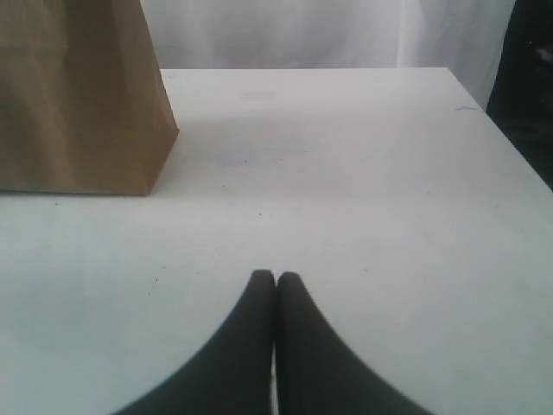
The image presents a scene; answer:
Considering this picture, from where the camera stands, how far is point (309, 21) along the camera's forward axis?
2.389 feet

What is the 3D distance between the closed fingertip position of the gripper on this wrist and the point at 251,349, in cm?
4.4

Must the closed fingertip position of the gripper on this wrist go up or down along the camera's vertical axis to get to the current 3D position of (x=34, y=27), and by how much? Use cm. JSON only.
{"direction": "up", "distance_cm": 15.3}

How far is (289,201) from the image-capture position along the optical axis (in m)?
0.41

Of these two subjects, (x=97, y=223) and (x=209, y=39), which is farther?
(x=209, y=39)

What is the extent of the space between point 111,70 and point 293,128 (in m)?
0.24

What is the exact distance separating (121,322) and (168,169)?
199 millimetres

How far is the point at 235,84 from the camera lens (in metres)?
0.66

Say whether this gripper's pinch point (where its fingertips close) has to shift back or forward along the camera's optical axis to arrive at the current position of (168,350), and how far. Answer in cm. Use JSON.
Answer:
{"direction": "forward", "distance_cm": 16.2}

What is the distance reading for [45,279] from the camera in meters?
0.34

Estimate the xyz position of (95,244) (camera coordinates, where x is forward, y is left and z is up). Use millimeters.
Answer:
(372, 156, -48)

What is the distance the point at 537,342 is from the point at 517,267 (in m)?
0.07

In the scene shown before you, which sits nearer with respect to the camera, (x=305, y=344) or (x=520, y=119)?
(x=305, y=344)

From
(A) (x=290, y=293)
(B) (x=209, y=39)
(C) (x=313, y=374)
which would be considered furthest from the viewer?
(B) (x=209, y=39)

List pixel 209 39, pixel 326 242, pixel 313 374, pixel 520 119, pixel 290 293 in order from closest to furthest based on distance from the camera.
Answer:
pixel 313 374
pixel 290 293
pixel 326 242
pixel 209 39
pixel 520 119

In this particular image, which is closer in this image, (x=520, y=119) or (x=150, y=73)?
(x=150, y=73)

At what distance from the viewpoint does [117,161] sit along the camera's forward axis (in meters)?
0.39

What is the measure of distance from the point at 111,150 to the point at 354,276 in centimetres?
24.0

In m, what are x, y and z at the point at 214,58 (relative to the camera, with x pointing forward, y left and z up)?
(0.762, 0.108, 0.233)

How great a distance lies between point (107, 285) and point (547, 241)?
0.35 meters

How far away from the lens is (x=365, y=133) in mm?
509

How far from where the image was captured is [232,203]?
40.9 cm

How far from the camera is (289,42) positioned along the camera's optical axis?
2.459ft

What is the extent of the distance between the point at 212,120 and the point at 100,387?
0.36 meters

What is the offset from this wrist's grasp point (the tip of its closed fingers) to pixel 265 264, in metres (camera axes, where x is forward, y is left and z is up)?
(0.220, 0.007, -0.029)

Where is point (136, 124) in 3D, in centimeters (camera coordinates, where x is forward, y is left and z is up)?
(37.9, 12.3, 5.7)

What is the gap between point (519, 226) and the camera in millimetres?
362
